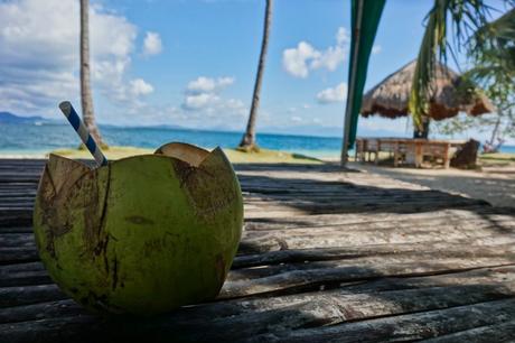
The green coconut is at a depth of 48.7 centimeters.
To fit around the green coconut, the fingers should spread 17.0 centimeters.
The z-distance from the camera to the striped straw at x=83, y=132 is 52.2 centimeters.
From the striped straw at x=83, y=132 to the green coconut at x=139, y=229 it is 10.2 centimeters.
